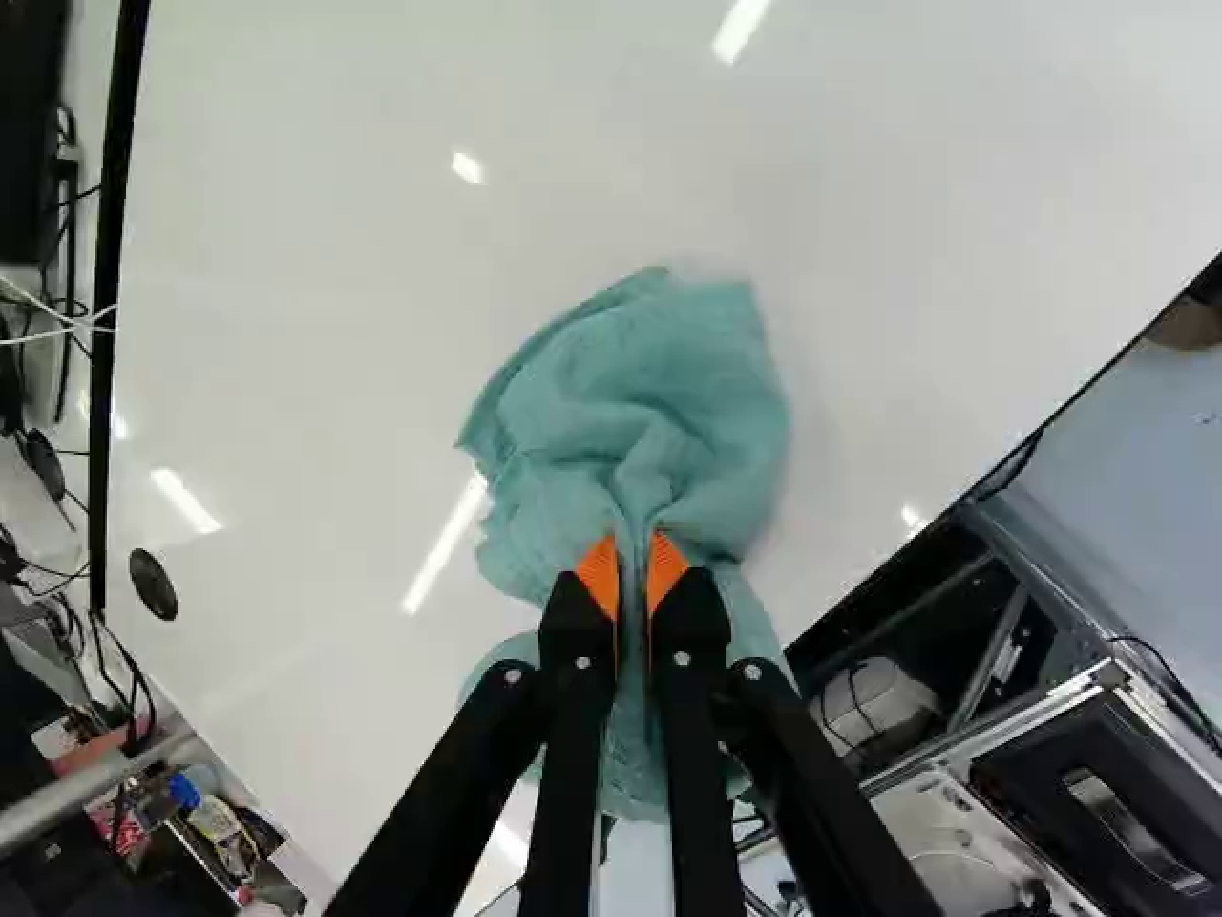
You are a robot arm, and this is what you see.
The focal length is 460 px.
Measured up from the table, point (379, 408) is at 0.0 cm.
